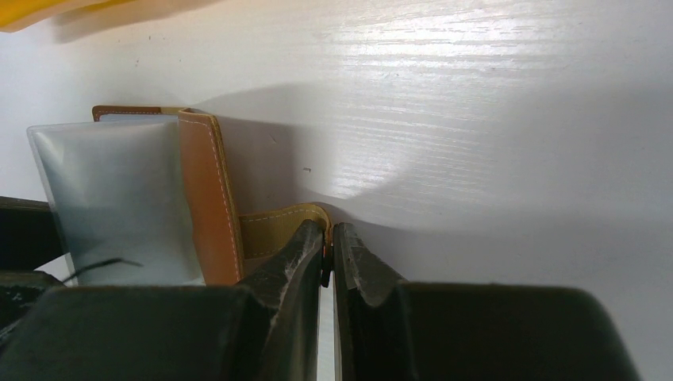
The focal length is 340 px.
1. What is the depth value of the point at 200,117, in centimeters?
approximately 14 centimeters
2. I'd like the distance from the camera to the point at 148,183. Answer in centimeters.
approximately 18 centimeters
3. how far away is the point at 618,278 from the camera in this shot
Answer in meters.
approximately 0.11 meters
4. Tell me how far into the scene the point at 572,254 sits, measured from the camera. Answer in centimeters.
approximately 11 centimeters
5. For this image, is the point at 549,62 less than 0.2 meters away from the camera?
yes
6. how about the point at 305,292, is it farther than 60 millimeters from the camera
yes
